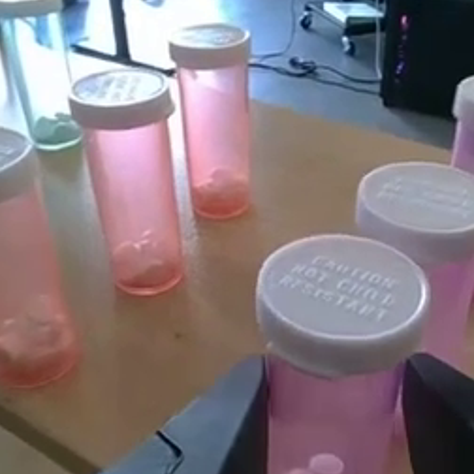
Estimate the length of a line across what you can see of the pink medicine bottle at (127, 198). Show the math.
Real span ≈ 6.5 cm
Edges: (118, 70), (134, 295)
Span in the image = √((134 - 118)² + (295 - 70)²) = 226 px
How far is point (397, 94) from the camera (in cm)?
275.4
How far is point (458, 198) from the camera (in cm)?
11.5
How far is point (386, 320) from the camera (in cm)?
8.7
